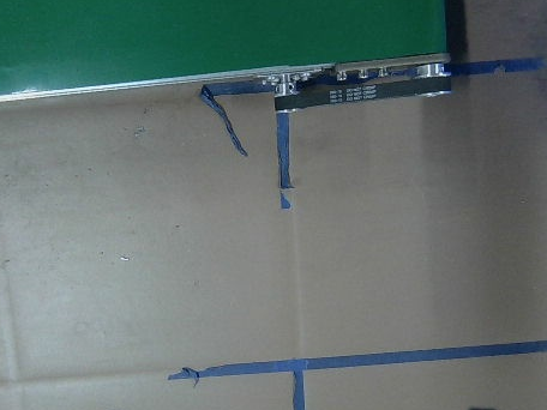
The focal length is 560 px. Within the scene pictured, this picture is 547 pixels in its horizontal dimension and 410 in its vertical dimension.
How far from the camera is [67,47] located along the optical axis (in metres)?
0.377

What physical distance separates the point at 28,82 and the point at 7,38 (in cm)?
3.2

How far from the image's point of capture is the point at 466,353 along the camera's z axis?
488 millimetres

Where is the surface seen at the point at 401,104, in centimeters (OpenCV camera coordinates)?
(10.4, -8.1, 46.1)

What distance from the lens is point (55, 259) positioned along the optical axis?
46.5cm

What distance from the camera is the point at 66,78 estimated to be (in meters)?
0.378

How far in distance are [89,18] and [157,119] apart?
0.331 ft

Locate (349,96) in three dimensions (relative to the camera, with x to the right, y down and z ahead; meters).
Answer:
(0.054, -0.077, 0.401)

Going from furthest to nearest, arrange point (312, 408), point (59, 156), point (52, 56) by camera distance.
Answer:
point (312, 408) → point (59, 156) → point (52, 56)

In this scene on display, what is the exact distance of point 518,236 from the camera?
47.8 cm

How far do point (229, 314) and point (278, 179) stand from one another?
0.406 ft

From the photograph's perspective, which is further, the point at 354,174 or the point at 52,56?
the point at 354,174

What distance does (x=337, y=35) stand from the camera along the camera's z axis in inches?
15.05

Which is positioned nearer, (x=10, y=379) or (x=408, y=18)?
(x=408, y=18)

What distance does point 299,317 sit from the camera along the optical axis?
479 mm

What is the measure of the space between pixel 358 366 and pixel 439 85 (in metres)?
0.247

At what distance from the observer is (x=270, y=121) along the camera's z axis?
0.458m

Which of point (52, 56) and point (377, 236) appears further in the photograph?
point (377, 236)

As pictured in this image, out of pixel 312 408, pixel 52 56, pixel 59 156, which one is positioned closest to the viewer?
pixel 52 56

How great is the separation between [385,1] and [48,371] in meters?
0.402

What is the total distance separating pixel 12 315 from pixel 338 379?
0.288 meters

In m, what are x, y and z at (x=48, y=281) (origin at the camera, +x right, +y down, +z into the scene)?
(-0.191, 0.065, 0.466)

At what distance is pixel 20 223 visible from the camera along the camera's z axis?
460 millimetres
